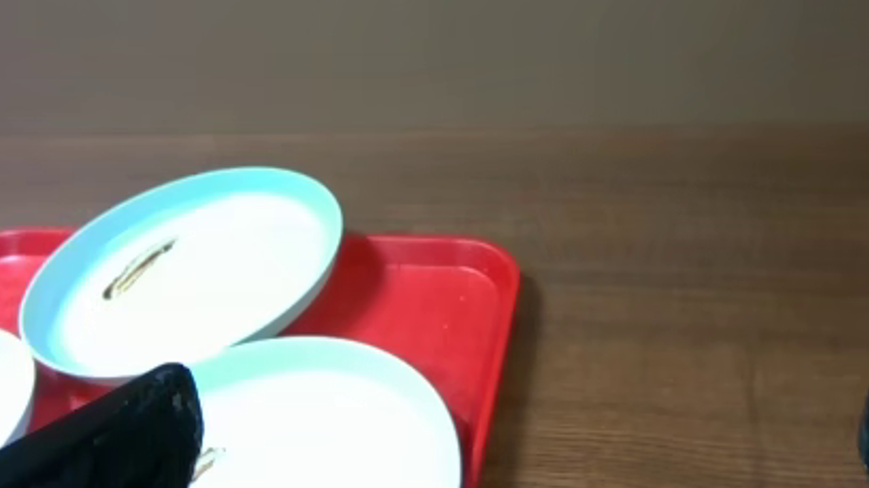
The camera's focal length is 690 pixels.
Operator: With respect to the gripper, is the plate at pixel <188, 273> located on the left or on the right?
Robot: That's left.
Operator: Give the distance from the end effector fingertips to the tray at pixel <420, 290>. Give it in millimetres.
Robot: 340 mm.
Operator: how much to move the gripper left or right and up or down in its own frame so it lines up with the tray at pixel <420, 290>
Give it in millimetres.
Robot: Move the gripper 69 mm left and 185 mm down.
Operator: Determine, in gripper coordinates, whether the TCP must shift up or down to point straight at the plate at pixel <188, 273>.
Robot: Shift down.
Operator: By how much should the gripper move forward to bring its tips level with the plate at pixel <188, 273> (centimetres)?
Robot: 29.7 cm forward.
